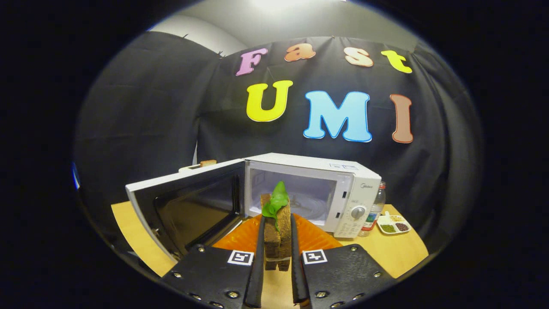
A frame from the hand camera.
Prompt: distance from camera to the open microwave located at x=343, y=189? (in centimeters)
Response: Looks like 32.6 cm.

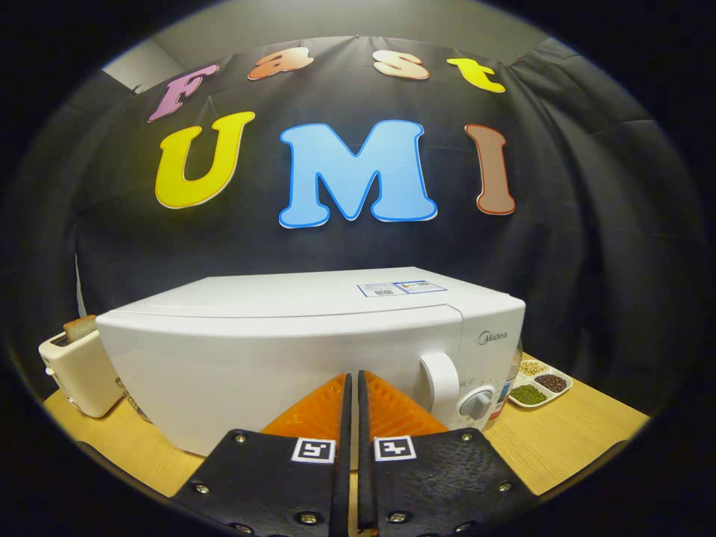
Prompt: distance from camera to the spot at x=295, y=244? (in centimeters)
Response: Looks like 50.7 cm.

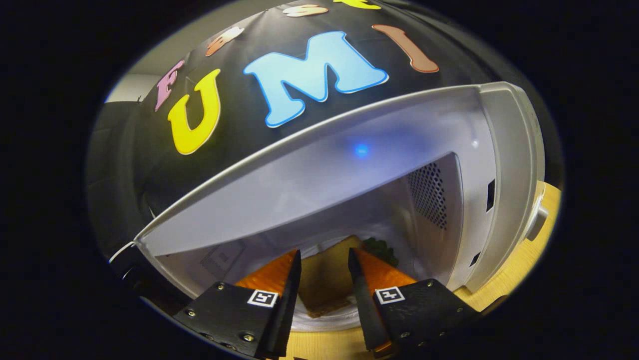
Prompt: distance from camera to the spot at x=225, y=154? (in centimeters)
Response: Looks like 40.2 cm.

